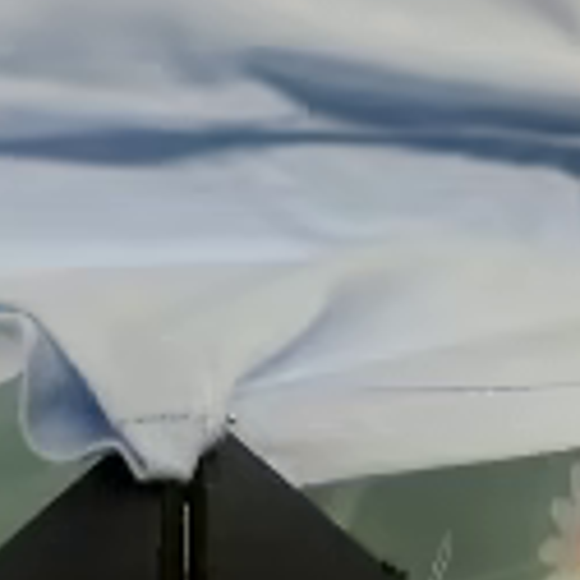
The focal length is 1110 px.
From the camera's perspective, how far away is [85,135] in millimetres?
323

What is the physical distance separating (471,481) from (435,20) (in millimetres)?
192

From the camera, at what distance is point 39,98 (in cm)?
31.0

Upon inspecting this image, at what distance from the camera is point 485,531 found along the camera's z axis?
0.49m

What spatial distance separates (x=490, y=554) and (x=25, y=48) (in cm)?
30.7

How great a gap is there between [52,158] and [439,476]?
222 mm

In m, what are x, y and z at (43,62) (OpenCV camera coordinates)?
(-0.070, -0.065, 0.310)

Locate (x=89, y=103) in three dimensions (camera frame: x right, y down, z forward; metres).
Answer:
(-0.059, -0.055, 0.322)

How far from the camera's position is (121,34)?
1.062 feet

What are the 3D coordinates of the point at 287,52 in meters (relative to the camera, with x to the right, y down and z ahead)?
(-0.001, -0.078, 0.364)

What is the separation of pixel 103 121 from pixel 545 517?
299 mm

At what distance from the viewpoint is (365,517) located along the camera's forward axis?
1.420ft

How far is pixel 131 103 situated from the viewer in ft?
1.09

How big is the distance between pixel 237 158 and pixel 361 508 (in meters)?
0.15

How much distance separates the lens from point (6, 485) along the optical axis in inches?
12.61

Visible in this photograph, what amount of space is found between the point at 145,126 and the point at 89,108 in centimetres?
2.0

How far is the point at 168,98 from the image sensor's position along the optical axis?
0.34 m

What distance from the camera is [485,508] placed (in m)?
0.48
